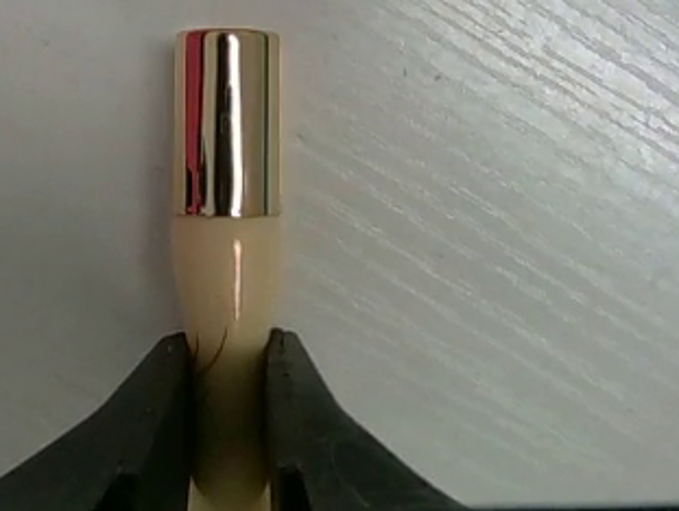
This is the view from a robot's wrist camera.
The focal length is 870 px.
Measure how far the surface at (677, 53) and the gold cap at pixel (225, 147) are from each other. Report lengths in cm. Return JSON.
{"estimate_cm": 8.2}
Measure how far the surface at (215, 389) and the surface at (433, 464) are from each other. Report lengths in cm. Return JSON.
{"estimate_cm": 4.9}
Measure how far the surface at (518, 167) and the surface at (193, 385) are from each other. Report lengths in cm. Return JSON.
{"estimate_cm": 6.9}
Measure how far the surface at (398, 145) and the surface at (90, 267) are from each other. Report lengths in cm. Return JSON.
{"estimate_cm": 6.0}
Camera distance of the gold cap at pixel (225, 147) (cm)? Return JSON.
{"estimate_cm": 14.2}
